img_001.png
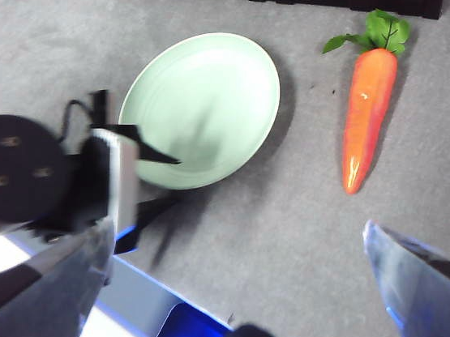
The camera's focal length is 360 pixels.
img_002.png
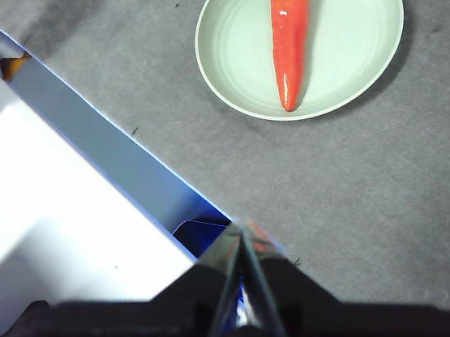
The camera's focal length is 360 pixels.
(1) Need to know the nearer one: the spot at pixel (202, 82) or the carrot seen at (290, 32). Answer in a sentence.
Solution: Comparing the spot at pixel (202, 82) and the carrot seen at (290, 32), the smaller distance from the camera belongs to the carrot seen at (290, 32).
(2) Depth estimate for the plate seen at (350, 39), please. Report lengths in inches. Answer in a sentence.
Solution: The depth at the plate seen at (350, 39) is 13.6 in.
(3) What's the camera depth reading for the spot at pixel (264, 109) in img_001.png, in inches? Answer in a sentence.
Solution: The depth at the spot at pixel (264, 109) in img_001.png is 15.6 in.
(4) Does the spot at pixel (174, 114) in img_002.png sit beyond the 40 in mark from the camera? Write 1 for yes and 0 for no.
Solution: 0
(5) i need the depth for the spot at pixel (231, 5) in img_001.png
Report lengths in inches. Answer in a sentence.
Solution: In camera coordinates, the spot at pixel (231, 5) in img_001.png has a depth of 19.0 in.
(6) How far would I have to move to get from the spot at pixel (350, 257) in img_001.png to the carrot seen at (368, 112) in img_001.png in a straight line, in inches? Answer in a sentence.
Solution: In the real scene, the spot at pixel (350, 257) in img_001.png and the carrot seen at (368, 112) in img_001.png are separated by 5.2 in, point to point.
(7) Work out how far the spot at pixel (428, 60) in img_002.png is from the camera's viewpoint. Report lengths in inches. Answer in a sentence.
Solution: Seen from the camera, the spot at pixel (428, 60) in img_002.png lies at a depth of 12.7 in.
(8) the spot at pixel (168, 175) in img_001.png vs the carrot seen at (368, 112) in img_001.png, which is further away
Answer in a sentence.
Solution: Of the spot at pixel (168, 175) in img_001.png and the carrot seen at (368, 112) in img_001.png, the one with the larger depth is the spot at pixel (168, 175) in img_001.png.
